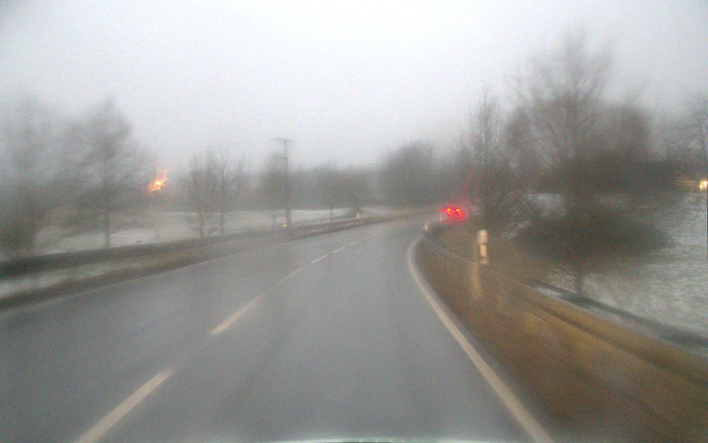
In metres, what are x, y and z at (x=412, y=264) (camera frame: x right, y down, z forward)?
(1.81, 1.54, 20.68)

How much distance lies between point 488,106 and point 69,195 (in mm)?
23493

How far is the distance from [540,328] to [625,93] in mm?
11207

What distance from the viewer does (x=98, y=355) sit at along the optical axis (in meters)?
6.50

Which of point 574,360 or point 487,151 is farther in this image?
point 487,151

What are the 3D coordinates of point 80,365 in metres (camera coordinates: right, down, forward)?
(-2.82, 1.42, 6.00)

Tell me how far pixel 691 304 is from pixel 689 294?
226 cm

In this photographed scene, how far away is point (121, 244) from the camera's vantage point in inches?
570

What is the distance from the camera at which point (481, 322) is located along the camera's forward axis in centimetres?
928

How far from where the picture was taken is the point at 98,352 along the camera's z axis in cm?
657

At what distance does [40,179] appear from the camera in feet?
65.4

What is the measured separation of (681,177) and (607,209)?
3801 millimetres

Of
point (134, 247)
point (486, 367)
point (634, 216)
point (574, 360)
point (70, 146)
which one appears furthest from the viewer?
point (70, 146)

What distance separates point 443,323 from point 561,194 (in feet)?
39.0

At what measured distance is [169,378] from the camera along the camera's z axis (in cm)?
563

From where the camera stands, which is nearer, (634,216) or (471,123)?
(634,216)

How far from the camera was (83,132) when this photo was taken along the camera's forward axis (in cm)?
2116

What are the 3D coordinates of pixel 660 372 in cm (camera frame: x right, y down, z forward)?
(199, 97, 393)

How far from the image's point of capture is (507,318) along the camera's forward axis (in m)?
9.91

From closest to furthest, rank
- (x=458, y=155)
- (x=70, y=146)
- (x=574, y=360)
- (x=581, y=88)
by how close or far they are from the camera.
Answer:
1. (x=574, y=360)
2. (x=581, y=88)
3. (x=70, y=146)
4. (x=458, y=155)

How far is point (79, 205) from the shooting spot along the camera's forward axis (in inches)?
882

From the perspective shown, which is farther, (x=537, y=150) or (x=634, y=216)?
(x=537, y=150)

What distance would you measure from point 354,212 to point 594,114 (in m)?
41.2
